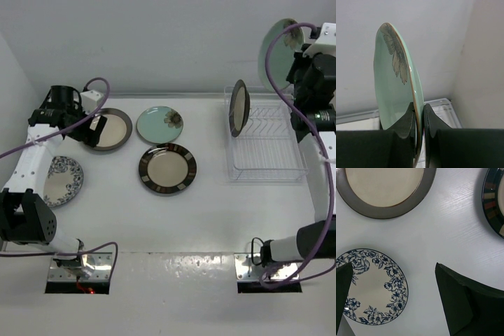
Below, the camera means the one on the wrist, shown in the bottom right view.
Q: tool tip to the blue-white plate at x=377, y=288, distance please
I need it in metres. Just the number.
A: 0.25
